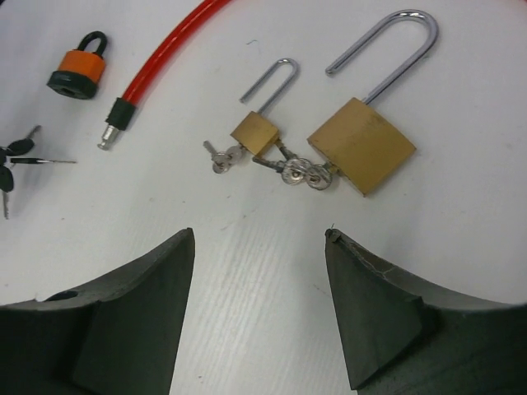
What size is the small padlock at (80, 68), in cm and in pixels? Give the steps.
Actual size ≈ 7.4 cm
Edge pixels: (67, 95), (99, 31)
Size in pixels = √((99 - 67)² + (95 - 31)²) = 72 px
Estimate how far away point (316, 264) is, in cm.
21.7
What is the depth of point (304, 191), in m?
0.23
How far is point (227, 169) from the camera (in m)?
0.25
